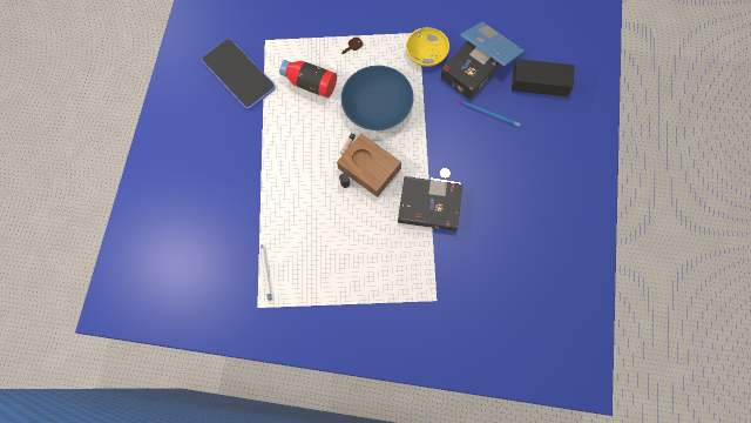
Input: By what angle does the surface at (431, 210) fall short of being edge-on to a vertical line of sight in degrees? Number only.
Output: 90
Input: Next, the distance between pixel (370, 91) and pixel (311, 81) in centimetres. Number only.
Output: 11.7
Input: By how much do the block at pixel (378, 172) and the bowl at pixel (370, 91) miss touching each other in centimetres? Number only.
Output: 1.2
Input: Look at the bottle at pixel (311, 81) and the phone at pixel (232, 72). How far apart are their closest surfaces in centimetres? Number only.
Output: 2.2
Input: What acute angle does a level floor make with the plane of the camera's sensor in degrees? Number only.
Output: 17
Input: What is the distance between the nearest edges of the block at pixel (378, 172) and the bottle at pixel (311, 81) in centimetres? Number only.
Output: 10.7
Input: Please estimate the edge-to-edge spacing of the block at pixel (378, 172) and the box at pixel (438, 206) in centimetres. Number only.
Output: 1.8
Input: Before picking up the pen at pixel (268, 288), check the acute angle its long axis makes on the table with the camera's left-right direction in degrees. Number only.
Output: 78
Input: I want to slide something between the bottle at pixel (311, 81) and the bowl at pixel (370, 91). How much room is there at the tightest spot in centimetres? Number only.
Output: 2.4
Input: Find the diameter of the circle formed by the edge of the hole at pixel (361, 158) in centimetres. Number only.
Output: 3.6
